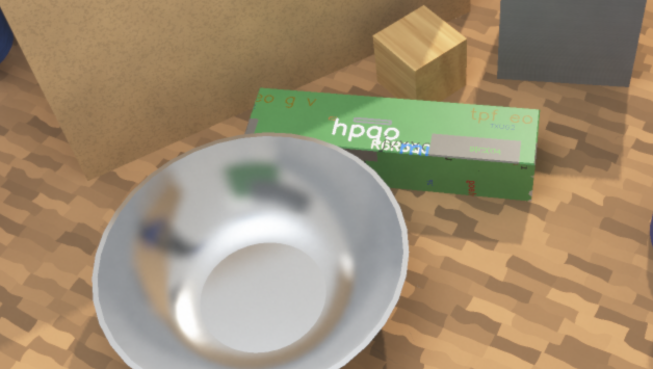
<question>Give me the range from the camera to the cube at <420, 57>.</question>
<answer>24 inches</answer>
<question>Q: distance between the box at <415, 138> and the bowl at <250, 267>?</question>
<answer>5 inches</answer>
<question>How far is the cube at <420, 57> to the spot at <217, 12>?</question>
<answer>5 inches</answer>
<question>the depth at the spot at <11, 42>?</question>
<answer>29 inches</answer>
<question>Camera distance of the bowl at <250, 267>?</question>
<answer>23 inches</answer>
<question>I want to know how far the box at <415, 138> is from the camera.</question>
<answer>23 inches</answer>
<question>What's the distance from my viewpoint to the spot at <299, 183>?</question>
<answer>23 inches</answer>
